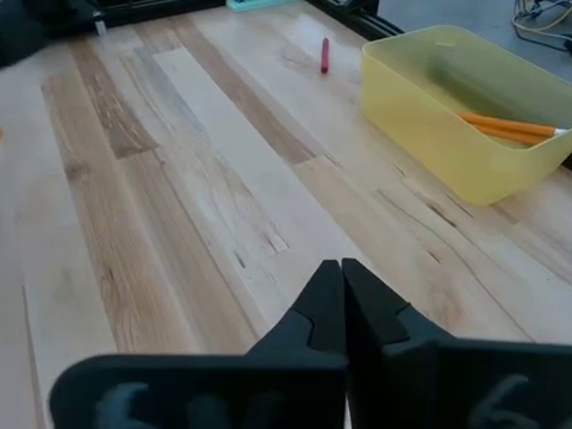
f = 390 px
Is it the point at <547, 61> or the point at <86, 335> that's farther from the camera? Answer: That's the point at <547, 61>.
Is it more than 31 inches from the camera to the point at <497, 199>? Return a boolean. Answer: False
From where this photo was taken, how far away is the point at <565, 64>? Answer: The point at <565, 64> sits about 86.7 inches away.
